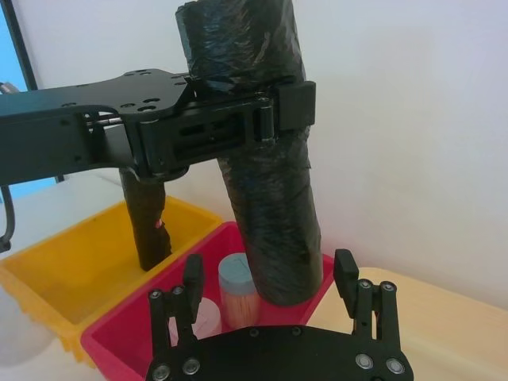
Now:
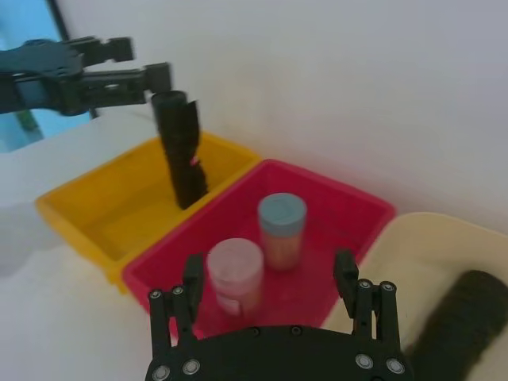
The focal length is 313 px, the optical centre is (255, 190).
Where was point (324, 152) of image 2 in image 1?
hidden
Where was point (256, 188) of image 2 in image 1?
[217, 249]
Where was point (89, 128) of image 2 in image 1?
[54, 192]
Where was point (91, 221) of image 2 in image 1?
[50, 286]
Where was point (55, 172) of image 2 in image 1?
[13, 236]
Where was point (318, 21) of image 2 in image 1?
hidden
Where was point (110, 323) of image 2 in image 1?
out of view
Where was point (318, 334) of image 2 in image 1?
on the gripper
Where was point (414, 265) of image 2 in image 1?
hidden
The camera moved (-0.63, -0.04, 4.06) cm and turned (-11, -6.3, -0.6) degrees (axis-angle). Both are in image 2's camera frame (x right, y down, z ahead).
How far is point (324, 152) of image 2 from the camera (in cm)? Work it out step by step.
Match in image 1: hidden, so can't triangulate
Depth: about 43.4 cm
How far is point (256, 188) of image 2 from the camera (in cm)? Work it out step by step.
Match in image 1: (217, 249)
Lens distortion: small
Corrected for the turn = (217, 249) rotated by (11, 6.3, 0.6) degrees = (252, 188)
Shift in x = 252 - 256 = -4 px, too small to triangulate
Depth: about 43.1 cm
